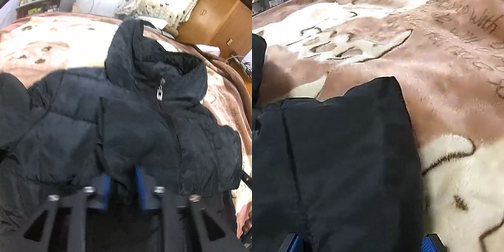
As the crow flies, the folded-in sleeve @ (358,168) to the surface at (420,12) is 464 mm.
In this image, the depth of the surface at (356,177) is roughly 153 mm.
Comparing how far the folded-in sleeve @ (358,168) and the surface at (458,42) are from the camera, the farther is the surface at (458,42).
Going straight from the surface at (356,177) to the surface at (375,1) covers 628 mm.
